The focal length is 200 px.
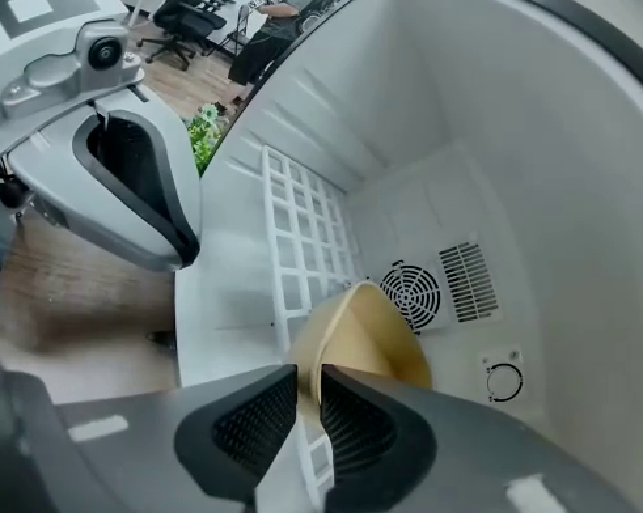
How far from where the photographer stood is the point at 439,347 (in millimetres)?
201

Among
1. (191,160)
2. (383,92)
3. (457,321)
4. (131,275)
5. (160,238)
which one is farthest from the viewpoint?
(131,275)

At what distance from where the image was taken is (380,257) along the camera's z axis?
27.0 cm

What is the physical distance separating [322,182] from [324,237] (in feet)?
0.29

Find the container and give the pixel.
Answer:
[376, 336]

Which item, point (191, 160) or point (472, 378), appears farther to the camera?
point (472, 378)

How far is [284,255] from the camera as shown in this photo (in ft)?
0.54

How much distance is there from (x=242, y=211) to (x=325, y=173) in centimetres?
13.8

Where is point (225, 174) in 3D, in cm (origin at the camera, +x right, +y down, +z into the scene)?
(-11.6, -10.2, 22.1)

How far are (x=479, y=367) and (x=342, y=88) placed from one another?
0.32m

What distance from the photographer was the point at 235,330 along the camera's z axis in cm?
29.6

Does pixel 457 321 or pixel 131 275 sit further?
pixel 131 275

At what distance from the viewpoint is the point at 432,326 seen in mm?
209

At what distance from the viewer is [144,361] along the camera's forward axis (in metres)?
0.21

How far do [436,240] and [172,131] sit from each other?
0.885 ft

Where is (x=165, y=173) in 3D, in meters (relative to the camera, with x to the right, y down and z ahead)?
(-0.078, -0.044, 0.081)

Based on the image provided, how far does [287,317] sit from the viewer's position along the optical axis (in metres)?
0.14

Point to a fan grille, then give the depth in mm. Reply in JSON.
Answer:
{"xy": [415, 295], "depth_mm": 226}

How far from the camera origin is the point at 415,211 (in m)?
0.25
